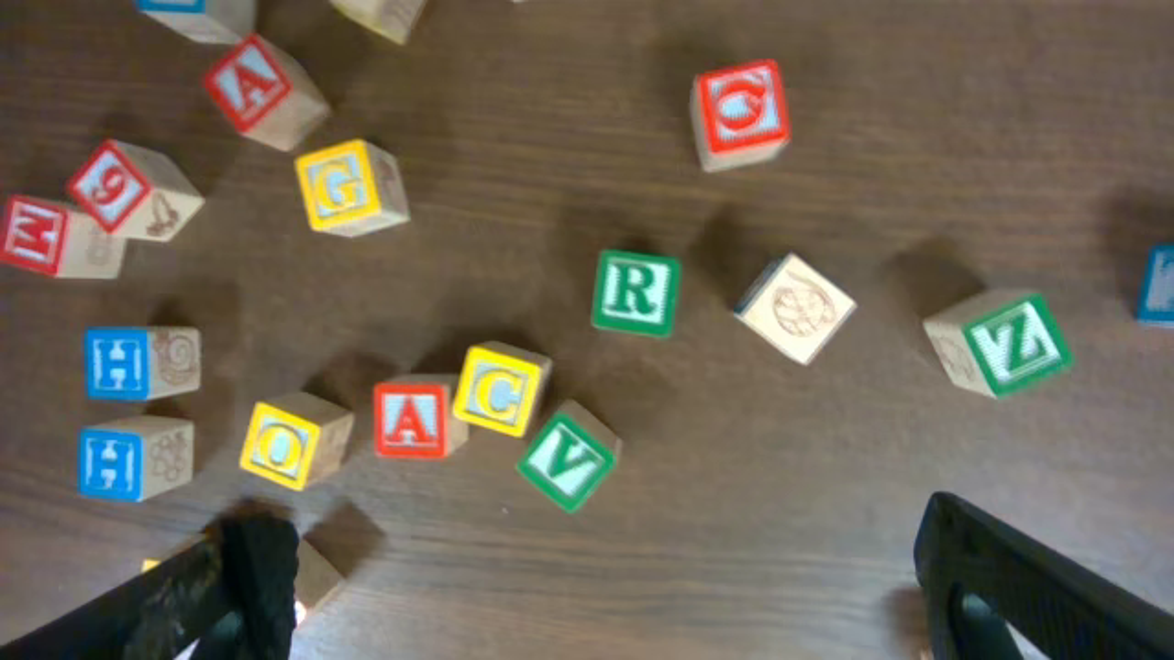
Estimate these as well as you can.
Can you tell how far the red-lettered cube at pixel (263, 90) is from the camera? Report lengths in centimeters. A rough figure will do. 24
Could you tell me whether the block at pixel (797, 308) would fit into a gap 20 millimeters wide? No
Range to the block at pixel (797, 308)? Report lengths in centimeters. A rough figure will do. 22
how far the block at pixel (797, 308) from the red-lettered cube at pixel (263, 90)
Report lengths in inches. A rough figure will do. 9
